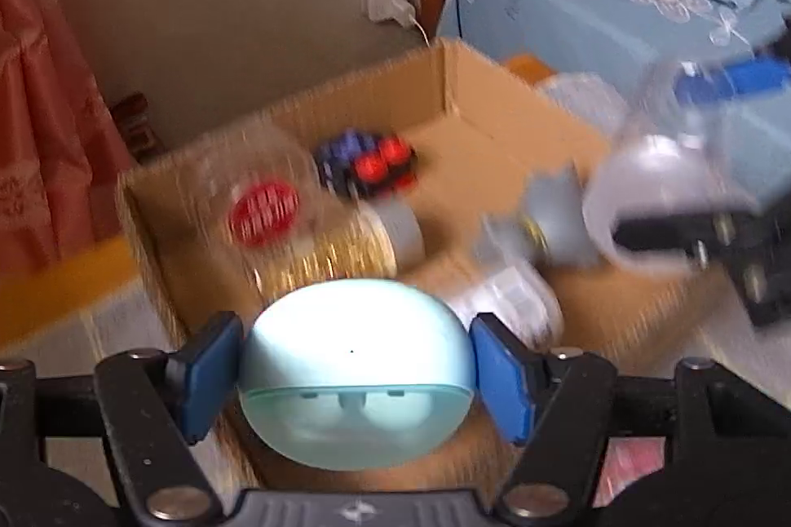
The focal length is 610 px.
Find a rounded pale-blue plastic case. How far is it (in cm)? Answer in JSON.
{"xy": [357, 379], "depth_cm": 12.7}
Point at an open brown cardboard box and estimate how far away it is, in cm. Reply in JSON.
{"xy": [471, 98], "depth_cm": 42.5}
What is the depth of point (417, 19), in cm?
124.3
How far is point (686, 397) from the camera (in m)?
0.081
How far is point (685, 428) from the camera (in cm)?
7.2
